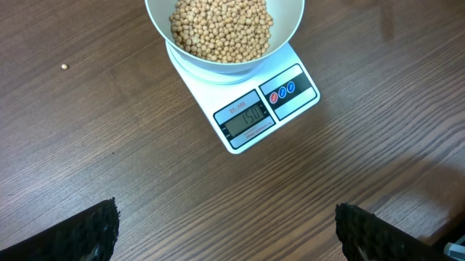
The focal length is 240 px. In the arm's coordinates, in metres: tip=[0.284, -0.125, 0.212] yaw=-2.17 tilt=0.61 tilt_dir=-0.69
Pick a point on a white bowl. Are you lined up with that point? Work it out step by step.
White bowl: pixel (158, 13)
Going straight down, the gripper lands at: (221, 181)
Error right in the image ≈ -0.074 m
Error up in the image ≈ 0.182 m
Image right, in the arm's axes = (cos(yaw), sin(yaw)) = (cos(-2.17), sin(-2.17)) = (-0.564, -0.826)
Image up, in the arm's axes = (-sin(yaw), cos(yaw)) = (0.826, -0.564)
Move = error right × image right + error up × image up = -0.074 × (-0.564, -0.826) + 0.182 × (0.826, -0.564) = (0.192, -0.042) m
Goal = tip + move = (0.284, -0.125) + (0.192, -0.042) = (0.476, -0.167) m
Distance to move = √(0.192² + (-0.042)²) = 0.197 m
Lined up (within 0.02 m)? 0.197 ≥ 0.02, so no
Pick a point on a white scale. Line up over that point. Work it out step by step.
White scale: pixel (251, 101)
Going straight down, the gripper lands at: (221, 181)
Error right in the image ≈ 0.037 m
Error up in the image ≈ 0.106 m
Image right, in the arm's axes = (cos(yaw), sin(yaw)) = (cos(-2.17), sin(-2.17)) = (-0.564, -0.826)
Image up, in the arm's axes = (-sin(yaw), cos(yaw)) = (0.826, -0.564)
Move = error right × image right + error up × image up = 0.037 × (-0.564, -0.826) + 0.106 × (0.826, -0.564) = (0.067, -0.090) m
Goal = tip + move = (0.284, -0.125) + (0.067, -0.090) = (0.351, -0.215) m
Distance to move = √(0.067² + (-0.090)²) = 0.112 m
Already lined up (within 0.02 m)? 0.112 ≥ 0.02, so no
